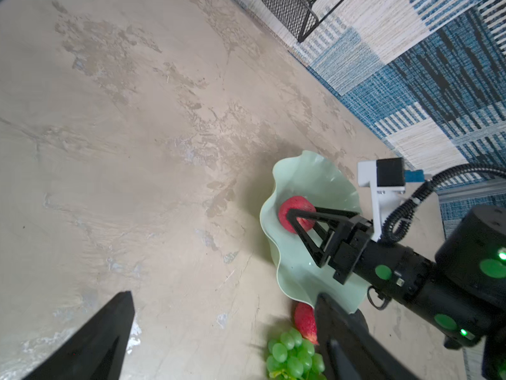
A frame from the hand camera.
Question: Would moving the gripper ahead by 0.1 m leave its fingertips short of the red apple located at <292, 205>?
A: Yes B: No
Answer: A

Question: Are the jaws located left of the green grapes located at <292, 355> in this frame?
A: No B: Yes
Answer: B

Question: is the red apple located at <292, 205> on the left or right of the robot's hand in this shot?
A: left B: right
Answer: B

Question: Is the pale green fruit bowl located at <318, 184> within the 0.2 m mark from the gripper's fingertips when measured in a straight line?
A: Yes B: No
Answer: B

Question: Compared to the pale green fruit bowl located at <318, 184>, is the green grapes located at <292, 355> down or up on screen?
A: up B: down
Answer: B

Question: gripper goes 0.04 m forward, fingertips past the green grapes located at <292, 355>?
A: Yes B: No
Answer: B

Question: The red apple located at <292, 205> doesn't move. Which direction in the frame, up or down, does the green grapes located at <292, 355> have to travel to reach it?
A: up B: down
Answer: A

